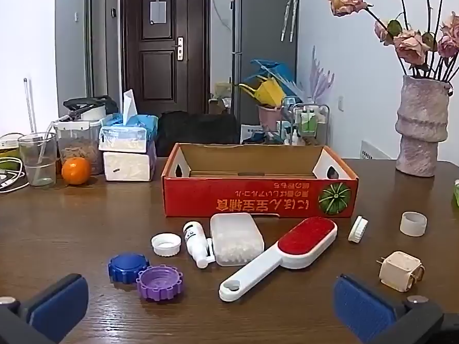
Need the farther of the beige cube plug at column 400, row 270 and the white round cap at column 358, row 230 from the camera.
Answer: The white round cap
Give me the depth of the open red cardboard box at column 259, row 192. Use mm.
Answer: 628 mm
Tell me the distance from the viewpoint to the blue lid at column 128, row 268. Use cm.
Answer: 46.6 cm
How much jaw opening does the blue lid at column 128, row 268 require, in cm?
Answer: 5.0 cm
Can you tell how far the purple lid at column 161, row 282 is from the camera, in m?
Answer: 0.457 m
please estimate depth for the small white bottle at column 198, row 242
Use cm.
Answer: 51.8 cm
